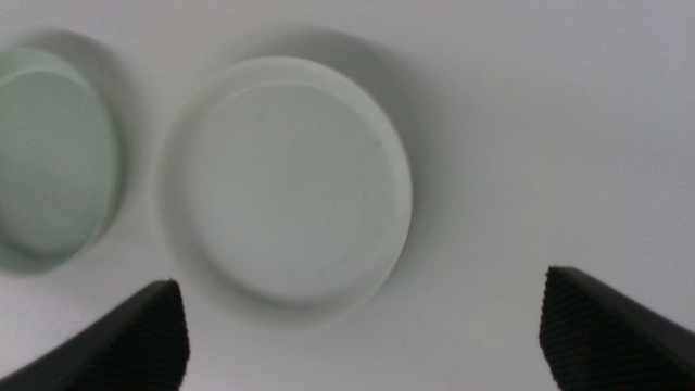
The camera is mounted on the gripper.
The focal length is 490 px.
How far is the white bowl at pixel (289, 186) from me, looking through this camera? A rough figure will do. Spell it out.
Thirty-four centimetres.
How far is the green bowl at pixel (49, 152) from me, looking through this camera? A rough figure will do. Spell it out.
Forty centimetres.
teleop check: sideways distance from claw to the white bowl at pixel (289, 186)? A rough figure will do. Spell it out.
Five centimetres left.
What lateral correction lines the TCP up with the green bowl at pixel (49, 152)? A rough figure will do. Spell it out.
Twenty-five centimetres left.
